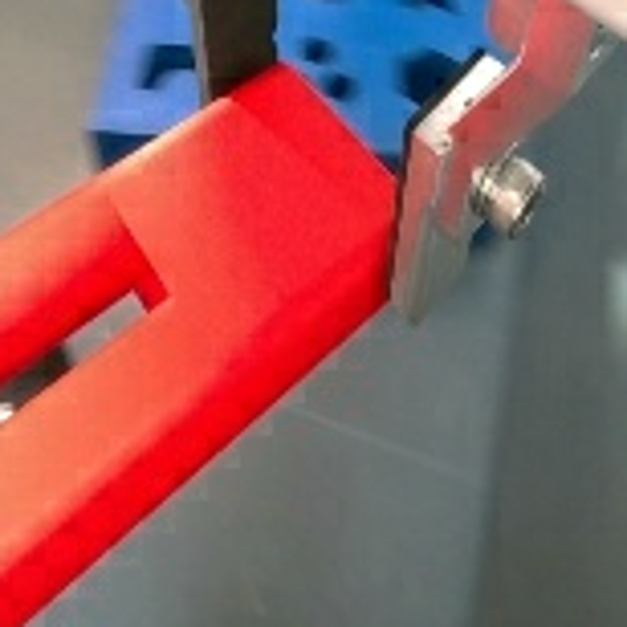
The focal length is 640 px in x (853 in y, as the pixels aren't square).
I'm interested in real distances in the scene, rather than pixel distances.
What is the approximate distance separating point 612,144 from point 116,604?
0.311 m

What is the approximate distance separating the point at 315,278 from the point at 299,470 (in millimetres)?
182

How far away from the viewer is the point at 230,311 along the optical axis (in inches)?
5.09

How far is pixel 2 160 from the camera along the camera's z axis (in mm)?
387

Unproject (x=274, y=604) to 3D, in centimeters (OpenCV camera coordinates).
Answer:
(-1.7, 9.5, 27.7)

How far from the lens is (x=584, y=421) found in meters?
0.280

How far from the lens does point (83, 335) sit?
1.091 feet

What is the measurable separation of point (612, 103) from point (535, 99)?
29.8 centimetres

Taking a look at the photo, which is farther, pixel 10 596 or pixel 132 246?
pixel 132 246

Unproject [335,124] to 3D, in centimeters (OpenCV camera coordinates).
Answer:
(0.5, -3.5, 15.5)

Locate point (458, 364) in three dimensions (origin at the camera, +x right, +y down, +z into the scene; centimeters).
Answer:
(7.6, 2.0, 33.6)

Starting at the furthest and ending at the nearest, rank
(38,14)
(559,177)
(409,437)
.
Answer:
(38,14) > (559,177) > (409,437)

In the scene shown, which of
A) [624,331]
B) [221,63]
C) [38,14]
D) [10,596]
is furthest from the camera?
[38,14]

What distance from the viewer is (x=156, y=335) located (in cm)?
12.6

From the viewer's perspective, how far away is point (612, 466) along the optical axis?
10.19 inches

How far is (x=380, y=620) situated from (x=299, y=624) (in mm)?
35

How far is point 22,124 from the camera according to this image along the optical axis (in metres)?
0.402

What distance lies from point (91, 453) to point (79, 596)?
18.8cm

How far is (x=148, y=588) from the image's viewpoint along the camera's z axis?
0.277m

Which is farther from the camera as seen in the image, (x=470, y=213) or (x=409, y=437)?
(x=409, y=437)

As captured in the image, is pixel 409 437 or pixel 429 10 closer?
pixel 409 437

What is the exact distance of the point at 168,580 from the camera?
0.279 m

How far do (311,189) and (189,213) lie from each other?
0.092ft
